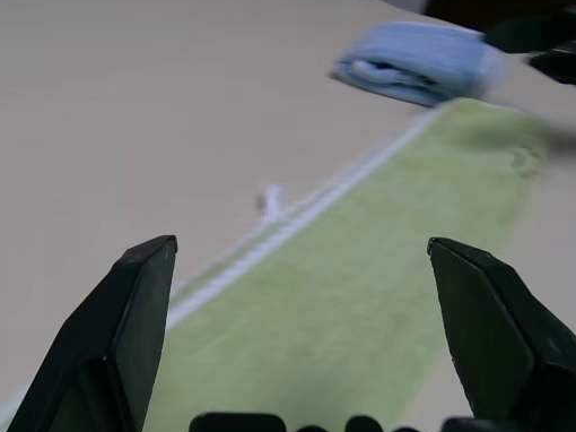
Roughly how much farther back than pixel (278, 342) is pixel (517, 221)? about 0.135 m
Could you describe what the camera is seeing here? A light green cloth with a white border is spread out on a plain beige surface, with the black gripper fingers on either side of the view. A folded blue cloth sits near the far end of it, and the picture is rather blurry.
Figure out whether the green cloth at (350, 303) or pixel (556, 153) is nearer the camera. the green cloth at (350, 303)
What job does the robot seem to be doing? Probably handling or folding cloths
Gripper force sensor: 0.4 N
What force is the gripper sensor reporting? 0.4 N
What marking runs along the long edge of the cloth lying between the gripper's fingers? A white stripe
